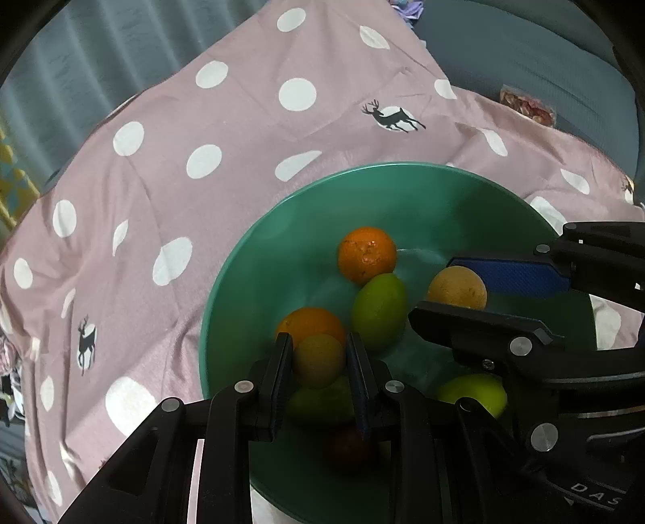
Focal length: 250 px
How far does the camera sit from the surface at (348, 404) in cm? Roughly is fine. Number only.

12

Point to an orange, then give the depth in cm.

(312, 323), 14 cm

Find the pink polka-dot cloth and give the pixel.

(162, 132)

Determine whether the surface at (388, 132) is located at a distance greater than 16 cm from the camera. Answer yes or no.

Yes

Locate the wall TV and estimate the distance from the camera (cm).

No wall TV in view

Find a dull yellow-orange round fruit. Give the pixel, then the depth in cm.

(317, 361), 11 cm

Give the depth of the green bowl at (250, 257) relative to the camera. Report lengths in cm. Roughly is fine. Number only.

15

